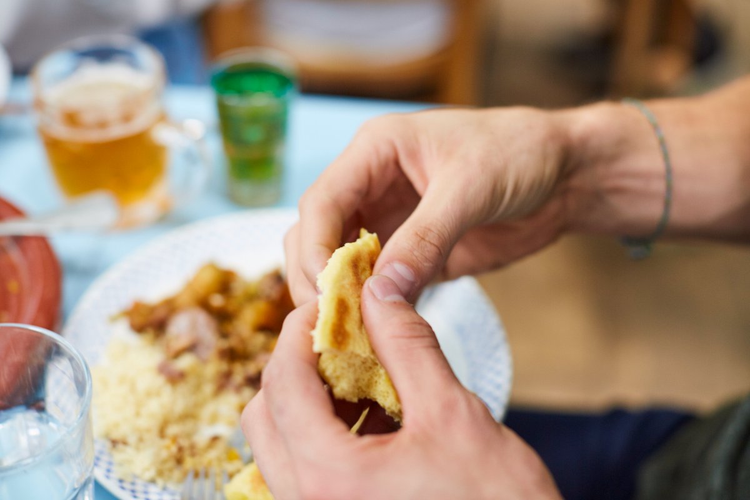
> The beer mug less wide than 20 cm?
Yes
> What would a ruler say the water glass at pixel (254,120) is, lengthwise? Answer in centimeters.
9.3
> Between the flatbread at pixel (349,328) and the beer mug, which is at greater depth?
beer mug
